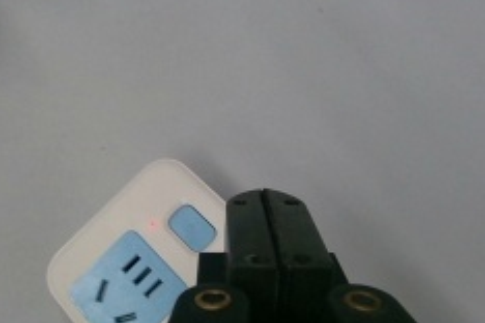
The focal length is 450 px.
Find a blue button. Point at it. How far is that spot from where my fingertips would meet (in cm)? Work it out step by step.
Where the fingertips would meet: pixel (250, 218), depth ~ 11.2 cm
Blue button: pixel (191, 226), depth ~ 16.7 cm
Ahead = object depth - fingertip depth = 16.7 - 11.2 = 5.5 cm
Right of the fingertips ~ -1.7 cm
Down from the fingertips ~ 0.6 cm
Total distance = sqrt(ahead**2 + right**2 + down**2) = sqrt(5.5**2 + (-1.7)**2 + 0.6**2) = 5.8 cm
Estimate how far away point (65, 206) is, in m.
0.212
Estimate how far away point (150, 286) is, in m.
0.162
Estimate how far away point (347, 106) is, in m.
0.202
